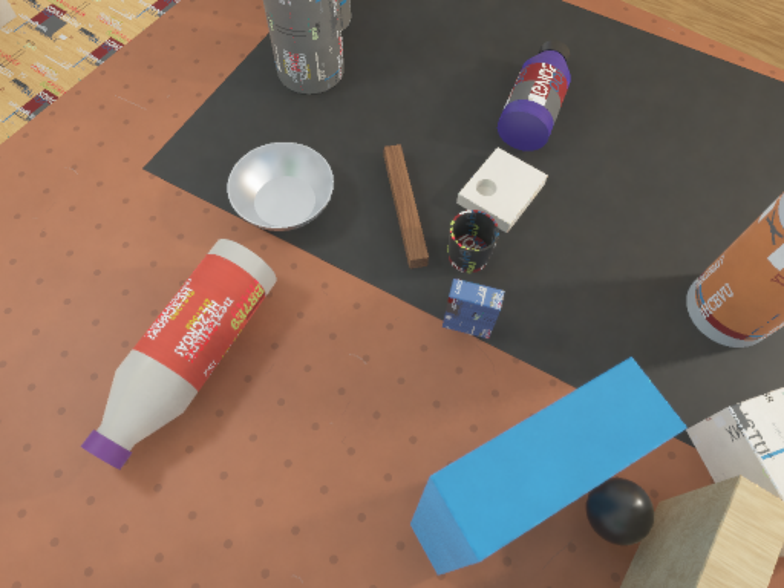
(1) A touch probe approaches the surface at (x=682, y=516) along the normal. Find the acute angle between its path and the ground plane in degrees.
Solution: 0
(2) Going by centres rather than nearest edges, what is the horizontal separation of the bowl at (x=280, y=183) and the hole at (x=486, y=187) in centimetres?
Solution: 18
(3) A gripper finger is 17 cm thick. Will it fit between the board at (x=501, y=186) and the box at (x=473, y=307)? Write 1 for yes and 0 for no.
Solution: 0
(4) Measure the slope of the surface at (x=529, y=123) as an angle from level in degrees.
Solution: 89
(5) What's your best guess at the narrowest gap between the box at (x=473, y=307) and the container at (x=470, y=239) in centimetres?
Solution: 4
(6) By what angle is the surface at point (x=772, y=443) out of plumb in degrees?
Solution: 90
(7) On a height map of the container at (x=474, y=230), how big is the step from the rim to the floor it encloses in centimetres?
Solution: 3
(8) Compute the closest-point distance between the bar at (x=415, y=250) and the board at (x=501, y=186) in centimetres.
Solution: 4
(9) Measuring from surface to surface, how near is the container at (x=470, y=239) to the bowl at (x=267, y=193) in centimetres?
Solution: 10
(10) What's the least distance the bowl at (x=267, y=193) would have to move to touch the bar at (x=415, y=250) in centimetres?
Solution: 5
